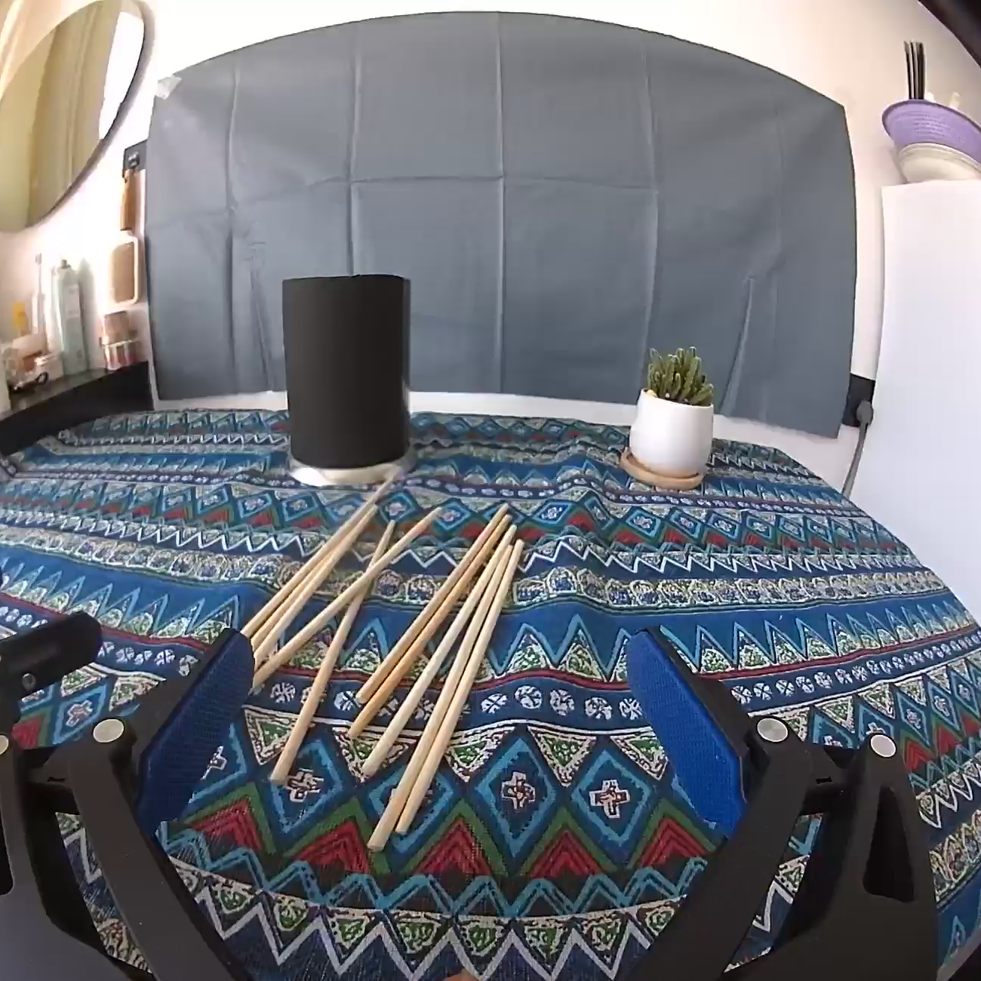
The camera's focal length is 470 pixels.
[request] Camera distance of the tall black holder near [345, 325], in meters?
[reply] 0.32
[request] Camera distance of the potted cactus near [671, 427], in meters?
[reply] 0.36
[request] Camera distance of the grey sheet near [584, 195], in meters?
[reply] 0.49
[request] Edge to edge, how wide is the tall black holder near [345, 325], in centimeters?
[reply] 10
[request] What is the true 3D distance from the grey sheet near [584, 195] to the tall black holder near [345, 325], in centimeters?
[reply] 41
